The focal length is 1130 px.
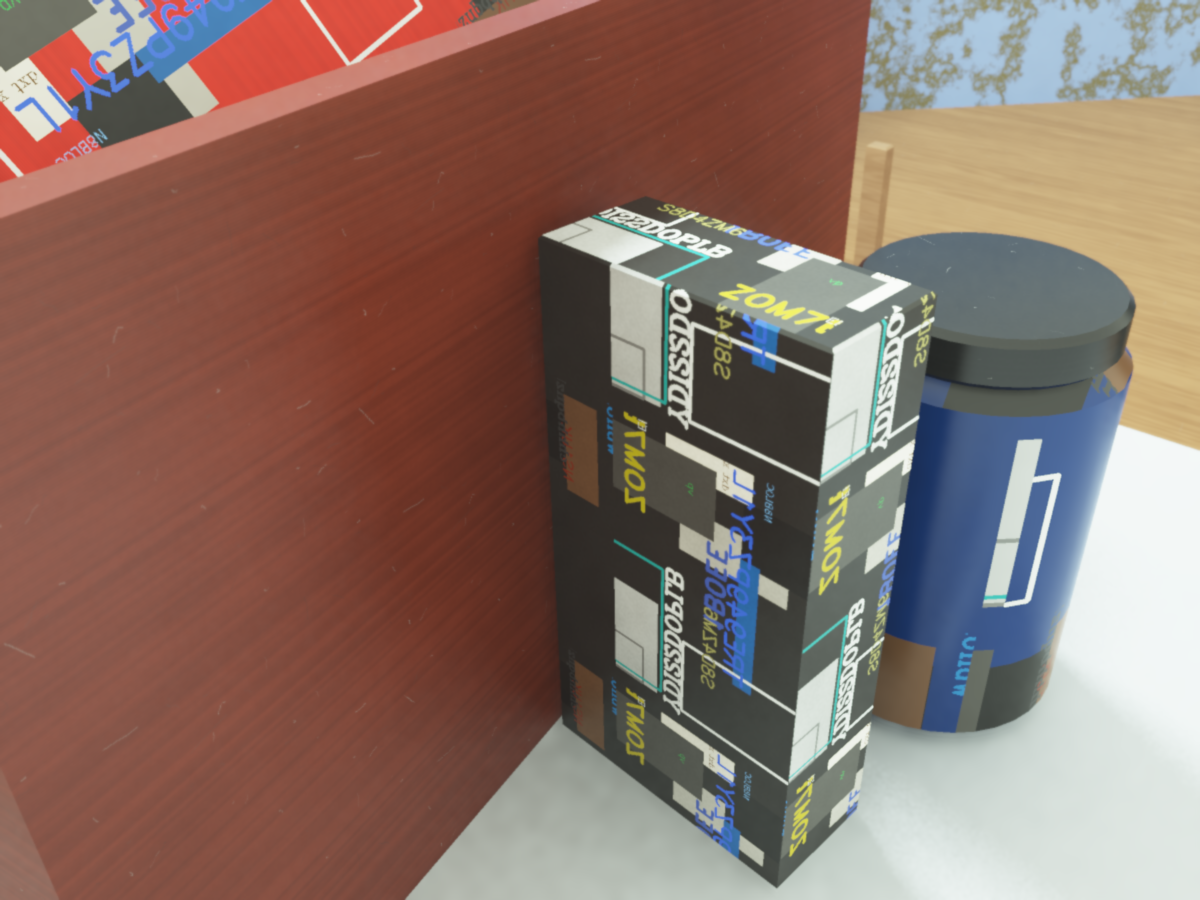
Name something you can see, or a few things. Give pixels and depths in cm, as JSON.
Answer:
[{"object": "box", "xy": [726, 512], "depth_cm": 27.1}]

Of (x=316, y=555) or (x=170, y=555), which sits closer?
(x=170, y=555)

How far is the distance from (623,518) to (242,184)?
140 millimetres

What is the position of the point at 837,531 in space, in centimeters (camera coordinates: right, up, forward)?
(5.4, -1.9, 26.0)

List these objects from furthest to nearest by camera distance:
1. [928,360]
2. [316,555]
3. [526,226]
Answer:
[928,360] → [526,226] → [316,555]

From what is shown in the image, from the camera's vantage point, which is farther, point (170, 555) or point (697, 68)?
point (697, 68)

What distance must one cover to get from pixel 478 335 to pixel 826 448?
0.293 feet

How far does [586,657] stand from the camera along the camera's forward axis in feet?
1.132

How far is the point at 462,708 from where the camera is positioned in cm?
31.8

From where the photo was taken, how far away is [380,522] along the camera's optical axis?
26.2cm

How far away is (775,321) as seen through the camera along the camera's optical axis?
0.782 ft

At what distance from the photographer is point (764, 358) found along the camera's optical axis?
0.792ft

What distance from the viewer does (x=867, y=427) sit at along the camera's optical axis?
25.0cm

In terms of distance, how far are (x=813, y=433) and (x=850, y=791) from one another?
14.1 cm

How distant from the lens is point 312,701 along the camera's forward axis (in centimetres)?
25.8

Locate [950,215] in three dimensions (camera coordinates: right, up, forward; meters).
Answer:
(0.816, 0.546, 2.641)

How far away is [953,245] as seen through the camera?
34.2 cm

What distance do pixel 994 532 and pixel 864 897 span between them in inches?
4.27
